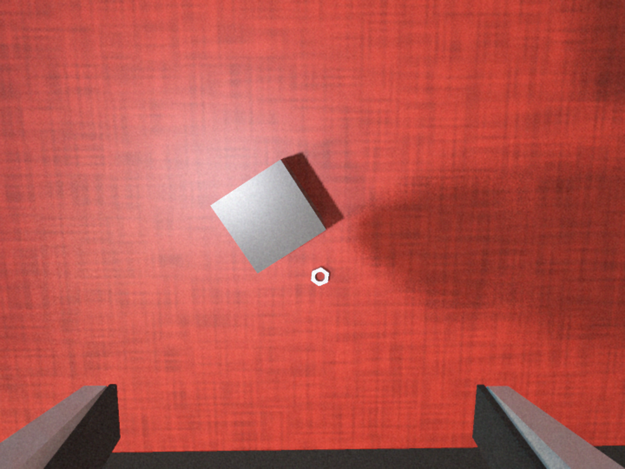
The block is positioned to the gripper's left.
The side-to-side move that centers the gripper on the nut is 2cm to the right.
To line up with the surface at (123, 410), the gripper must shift left.
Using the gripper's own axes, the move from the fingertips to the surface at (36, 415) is 22cm to the left, 16cm down and 27cm forward.
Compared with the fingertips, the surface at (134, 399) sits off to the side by 14cm to the left.
